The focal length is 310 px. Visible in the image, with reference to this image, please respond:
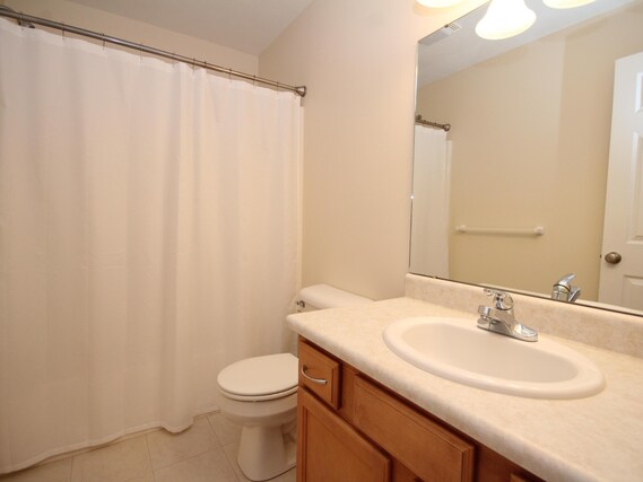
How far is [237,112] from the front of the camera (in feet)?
5.82

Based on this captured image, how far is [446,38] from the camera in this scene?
1163 millimetres

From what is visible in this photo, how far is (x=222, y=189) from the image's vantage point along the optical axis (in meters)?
1.76

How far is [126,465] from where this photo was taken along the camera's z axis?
144 cm

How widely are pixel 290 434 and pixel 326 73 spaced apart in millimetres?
1999

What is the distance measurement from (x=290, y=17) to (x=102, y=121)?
1318 millimetres

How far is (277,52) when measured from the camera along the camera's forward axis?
224cm

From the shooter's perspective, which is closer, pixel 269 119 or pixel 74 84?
pixel 74 84

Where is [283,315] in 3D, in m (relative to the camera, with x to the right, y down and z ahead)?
(-0.24, 0.48, 2.00)

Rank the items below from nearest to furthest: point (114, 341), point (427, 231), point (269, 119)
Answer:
point (427, 231) < point (114, 341) < point (269, 119)

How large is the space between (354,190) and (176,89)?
1.05 meters

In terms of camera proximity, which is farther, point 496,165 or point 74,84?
point 74,84

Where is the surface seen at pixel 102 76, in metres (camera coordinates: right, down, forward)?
(-1.02, -0.77, 1.46)

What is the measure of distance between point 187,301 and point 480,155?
1542 millimetres

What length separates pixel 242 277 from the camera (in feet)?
6.04

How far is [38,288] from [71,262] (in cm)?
16

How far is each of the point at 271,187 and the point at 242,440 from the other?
1.34m

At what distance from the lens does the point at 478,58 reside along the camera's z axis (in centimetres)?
110

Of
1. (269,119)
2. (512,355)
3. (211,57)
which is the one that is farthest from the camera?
(211,57)

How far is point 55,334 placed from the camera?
1.44 m

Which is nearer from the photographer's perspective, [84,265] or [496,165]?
[496,165]

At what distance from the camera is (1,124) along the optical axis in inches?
50.4

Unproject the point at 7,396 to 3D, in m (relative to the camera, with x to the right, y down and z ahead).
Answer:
(-1.35, 0.67, 1.35)
